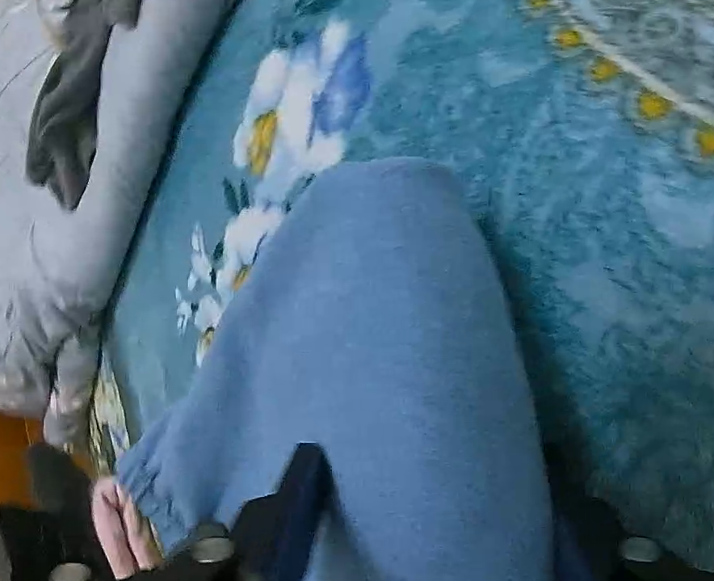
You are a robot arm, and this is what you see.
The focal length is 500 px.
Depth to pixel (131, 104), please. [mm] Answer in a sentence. The camera is 291 millimetres from pixel (131, 104).
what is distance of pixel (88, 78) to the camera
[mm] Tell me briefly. About 335 millimetres.
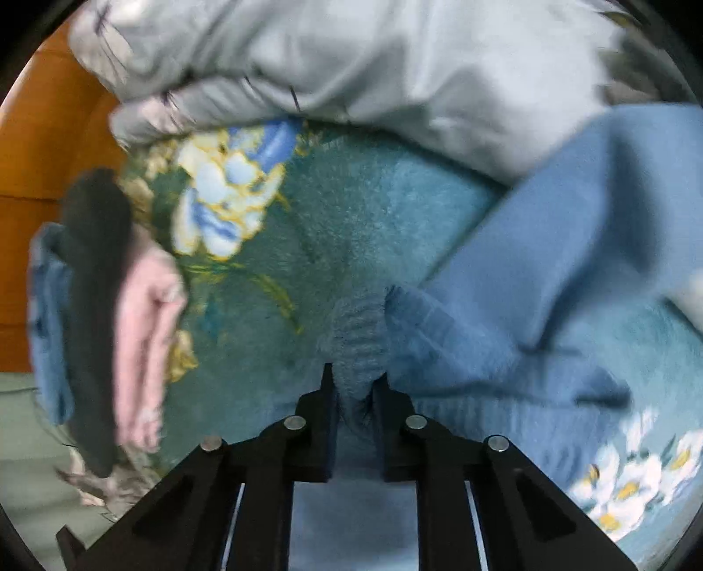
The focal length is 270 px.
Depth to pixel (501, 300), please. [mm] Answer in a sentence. The camera is 111 millimetres from pixel (501, 300).
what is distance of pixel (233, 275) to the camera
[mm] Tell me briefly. About 214 millimetres.
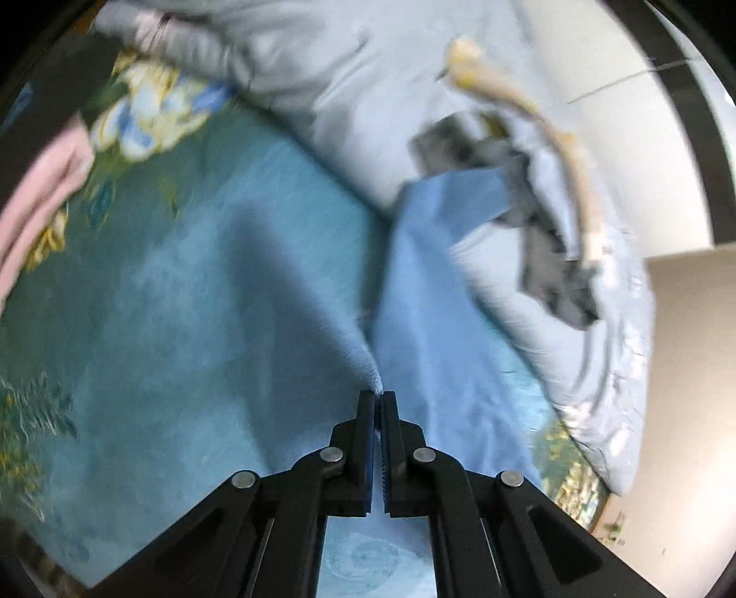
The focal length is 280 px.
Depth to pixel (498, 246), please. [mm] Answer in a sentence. The camera is 262 millimetres from pixel (498, 246).
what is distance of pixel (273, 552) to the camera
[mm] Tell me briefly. About 41 millimetres.
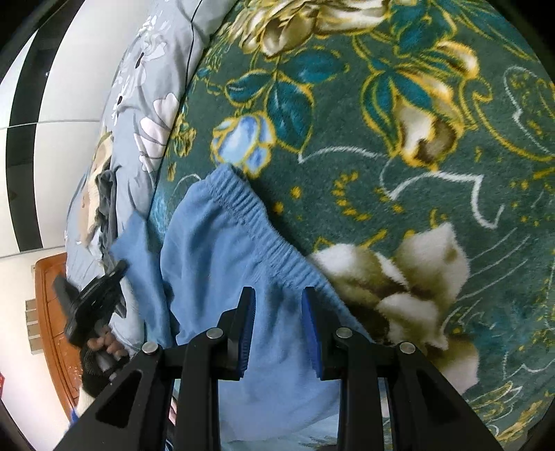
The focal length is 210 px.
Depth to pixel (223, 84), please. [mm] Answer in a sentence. The camera is 182 millimetres from pixel (223, 84).
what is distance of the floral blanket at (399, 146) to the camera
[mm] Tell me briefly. About 101 millimetres.
